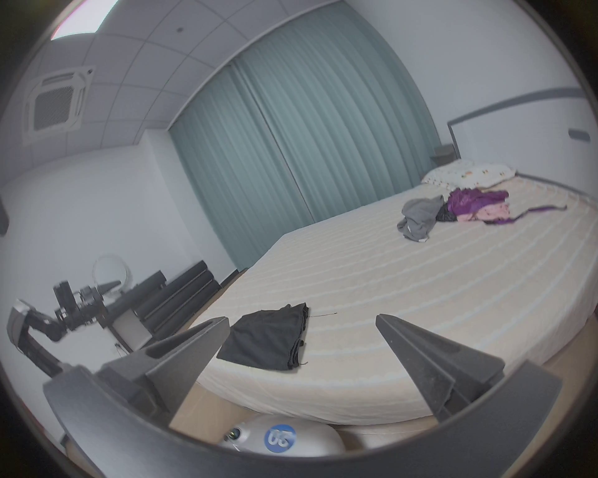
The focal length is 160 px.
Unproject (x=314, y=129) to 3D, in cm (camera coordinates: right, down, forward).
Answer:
(16.7, -117.8, 152.8)

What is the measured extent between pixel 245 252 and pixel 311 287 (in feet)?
6.841

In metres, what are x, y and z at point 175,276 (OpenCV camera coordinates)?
(-1.826, 0.551, 2.006)

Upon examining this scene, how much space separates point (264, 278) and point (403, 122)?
1.921 metres

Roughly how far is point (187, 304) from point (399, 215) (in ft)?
8.188

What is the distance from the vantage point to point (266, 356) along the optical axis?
0.383 m

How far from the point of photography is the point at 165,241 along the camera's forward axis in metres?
2.078

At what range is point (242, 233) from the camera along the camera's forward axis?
238.2 centimetres

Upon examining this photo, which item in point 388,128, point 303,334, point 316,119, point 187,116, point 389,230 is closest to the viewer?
point 303,334

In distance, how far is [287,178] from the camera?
6.044 feet

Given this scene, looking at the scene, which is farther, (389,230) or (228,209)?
(228,209)

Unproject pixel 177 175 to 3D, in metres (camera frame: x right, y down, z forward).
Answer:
(-1.922, -1.021, 2.097)

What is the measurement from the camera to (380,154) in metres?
1.446

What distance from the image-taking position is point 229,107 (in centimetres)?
163.0

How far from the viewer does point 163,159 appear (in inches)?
74.70

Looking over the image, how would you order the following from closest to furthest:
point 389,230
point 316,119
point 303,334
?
point 303,334
point 389,230
point 316,119

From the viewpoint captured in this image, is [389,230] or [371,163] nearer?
[389,230]

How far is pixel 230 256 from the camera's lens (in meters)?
2.657

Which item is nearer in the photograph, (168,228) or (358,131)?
(358,131)

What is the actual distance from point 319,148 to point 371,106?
0.723 metres

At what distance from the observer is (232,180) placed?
206.1 cm

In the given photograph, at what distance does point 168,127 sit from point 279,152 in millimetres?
2242

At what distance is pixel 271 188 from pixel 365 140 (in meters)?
1.206
